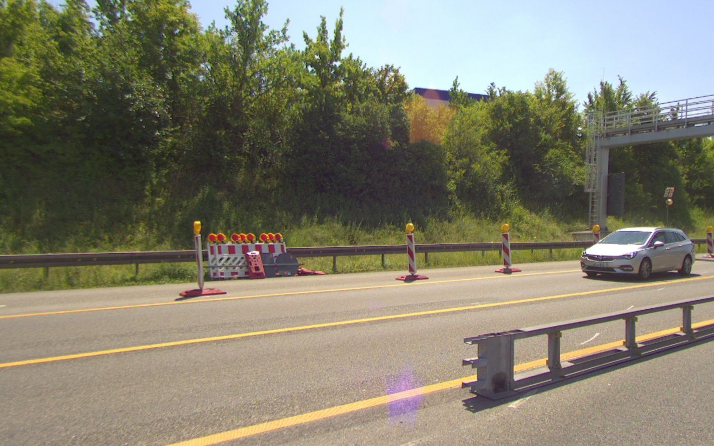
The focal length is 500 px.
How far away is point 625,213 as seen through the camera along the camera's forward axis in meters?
29.0

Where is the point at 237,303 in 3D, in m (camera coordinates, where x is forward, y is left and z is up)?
(9.48, 2.23, -1.45)

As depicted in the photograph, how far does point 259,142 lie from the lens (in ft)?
73.0

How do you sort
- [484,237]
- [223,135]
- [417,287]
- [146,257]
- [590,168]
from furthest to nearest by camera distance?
[590,168] → [484,237] → [223,135] → [146,257] → [417,287]

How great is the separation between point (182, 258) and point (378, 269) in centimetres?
613

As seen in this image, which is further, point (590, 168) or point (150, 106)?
point (590, 168)

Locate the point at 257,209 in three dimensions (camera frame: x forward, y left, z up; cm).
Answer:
(2044, 401, 54)

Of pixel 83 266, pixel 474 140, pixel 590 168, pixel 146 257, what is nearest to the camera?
pixel 146 257

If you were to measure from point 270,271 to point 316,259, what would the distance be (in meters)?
1.96

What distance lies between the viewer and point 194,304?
932 centimetres

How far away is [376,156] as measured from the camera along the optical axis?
25391 millimetres

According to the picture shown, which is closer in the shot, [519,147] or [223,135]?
[223,135]

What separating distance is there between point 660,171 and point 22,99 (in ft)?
139

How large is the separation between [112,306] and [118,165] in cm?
1177

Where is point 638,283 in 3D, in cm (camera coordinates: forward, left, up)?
(1246, -721, -148)

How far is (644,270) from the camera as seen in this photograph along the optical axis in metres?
13.7

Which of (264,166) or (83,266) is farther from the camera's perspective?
(264,166)

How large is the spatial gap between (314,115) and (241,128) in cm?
351

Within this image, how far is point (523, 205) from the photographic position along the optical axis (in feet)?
96.5

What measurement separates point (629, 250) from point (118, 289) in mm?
13261

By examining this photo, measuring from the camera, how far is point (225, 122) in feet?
76.7

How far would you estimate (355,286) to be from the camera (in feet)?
39.2

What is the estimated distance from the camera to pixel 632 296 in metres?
10.3
